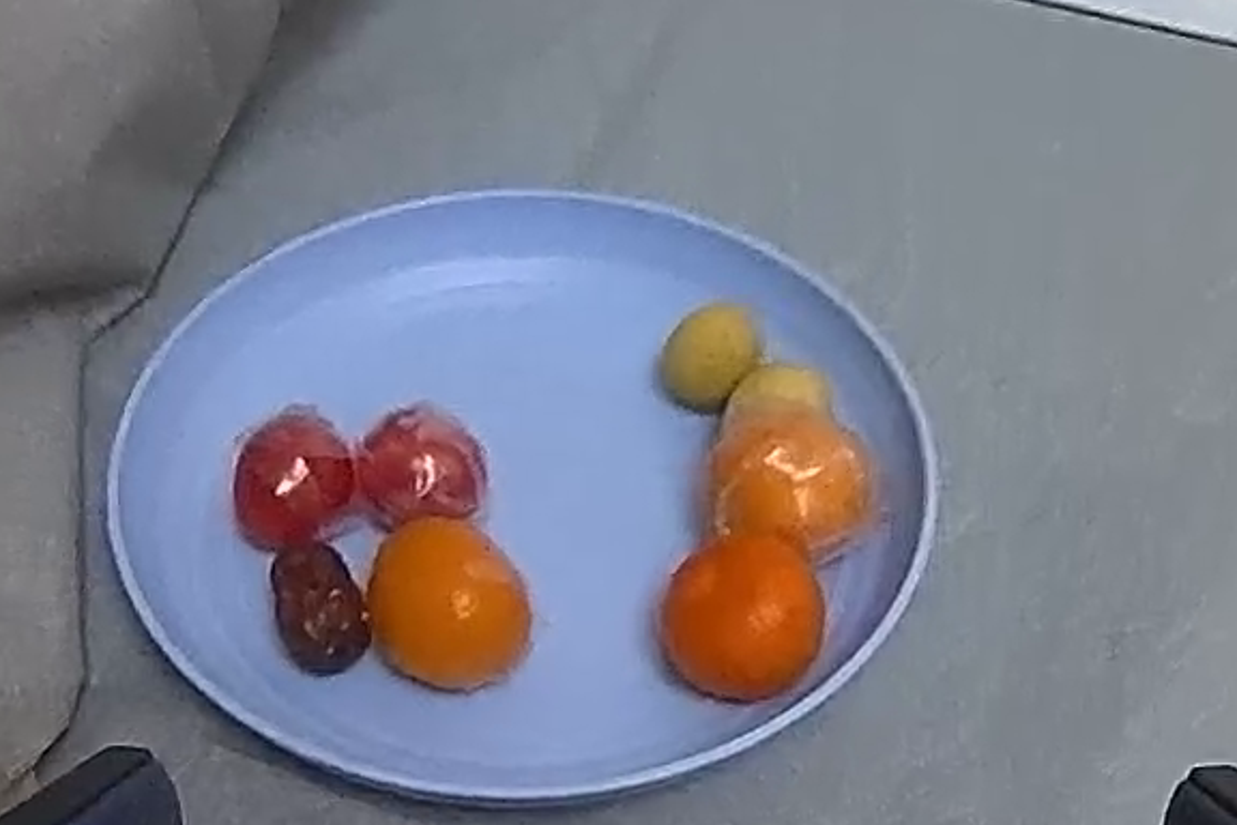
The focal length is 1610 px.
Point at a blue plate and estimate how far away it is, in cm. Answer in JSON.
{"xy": [527, 310], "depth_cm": 44.6}
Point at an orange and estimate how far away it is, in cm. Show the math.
Position in the image: (741, 611)
Endpoints: (741, 533), (741, 701)
Size in the image = 701 - 533 = 168 px
Physical size ~ 3.7 cm
Depth = focal length * physical size / size in the image = 1610 * 3.7 / 168 = 35.5 cm
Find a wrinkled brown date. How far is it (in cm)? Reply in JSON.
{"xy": [312, 591], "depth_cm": 35.7}
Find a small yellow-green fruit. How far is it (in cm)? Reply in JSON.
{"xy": [716, 349], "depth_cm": 42.0}
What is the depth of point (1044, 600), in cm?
38.7
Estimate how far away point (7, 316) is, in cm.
39.9
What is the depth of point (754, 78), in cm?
55.3
